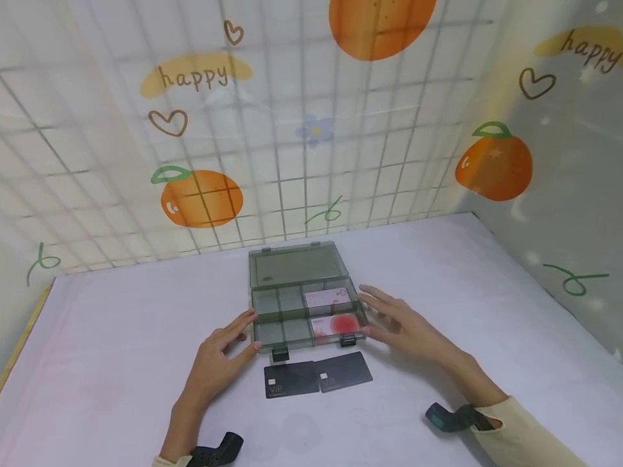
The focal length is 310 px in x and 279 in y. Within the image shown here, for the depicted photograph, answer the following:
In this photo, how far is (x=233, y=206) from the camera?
0.633m

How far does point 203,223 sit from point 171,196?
0.340 ft

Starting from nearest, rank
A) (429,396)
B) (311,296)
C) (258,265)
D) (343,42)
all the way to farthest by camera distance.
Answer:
(343,42) < (429,396) < (311,296) < (258,265)

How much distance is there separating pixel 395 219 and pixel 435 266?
16.7cm

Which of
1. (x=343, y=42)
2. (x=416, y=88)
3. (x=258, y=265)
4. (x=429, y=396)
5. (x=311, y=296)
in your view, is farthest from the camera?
(x=258, y=265)

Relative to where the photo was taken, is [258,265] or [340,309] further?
[258,265]

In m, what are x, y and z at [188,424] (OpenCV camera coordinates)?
(-0.168, 0.289, 0.411)

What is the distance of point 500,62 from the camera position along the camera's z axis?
0.545 meters

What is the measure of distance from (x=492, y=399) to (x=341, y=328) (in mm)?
238

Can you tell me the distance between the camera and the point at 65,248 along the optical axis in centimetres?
62.2

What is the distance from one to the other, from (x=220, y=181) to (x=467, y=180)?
553 millimetres

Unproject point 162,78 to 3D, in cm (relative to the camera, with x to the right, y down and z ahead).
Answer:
(-20.9, -24.1, 41.9)

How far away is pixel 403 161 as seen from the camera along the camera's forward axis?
655 millimetres

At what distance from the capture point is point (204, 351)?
0.476 metres

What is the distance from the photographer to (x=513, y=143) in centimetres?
64.5

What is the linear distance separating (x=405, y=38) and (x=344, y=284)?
476mm

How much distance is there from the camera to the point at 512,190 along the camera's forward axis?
67.2 cm

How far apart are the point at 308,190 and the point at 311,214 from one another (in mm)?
77

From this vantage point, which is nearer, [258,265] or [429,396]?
[429,396]

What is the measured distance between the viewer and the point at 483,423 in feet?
1.403

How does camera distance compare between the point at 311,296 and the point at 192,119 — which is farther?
the point at 311,296

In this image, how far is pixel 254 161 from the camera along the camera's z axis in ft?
1.856

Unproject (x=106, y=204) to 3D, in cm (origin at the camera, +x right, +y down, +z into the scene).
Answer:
(-38.9, -6.1, 56.1)
